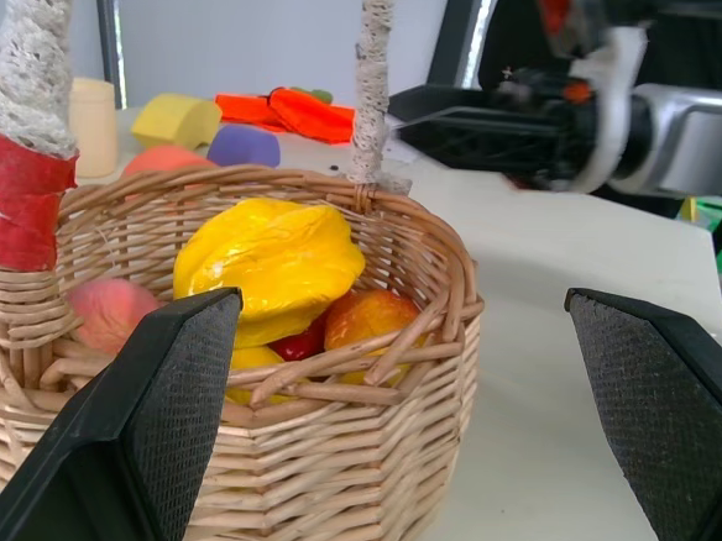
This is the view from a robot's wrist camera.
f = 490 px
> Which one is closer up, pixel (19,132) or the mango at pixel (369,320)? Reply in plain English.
Going with pixel (19,132).
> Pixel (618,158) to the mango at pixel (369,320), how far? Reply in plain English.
Just about 15.1 cm.
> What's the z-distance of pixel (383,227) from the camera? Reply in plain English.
27.4 cm or so.
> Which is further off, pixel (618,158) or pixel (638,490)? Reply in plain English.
Pixel (618,158) is deeper.
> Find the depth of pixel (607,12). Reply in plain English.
Approximately 22.5 cm.
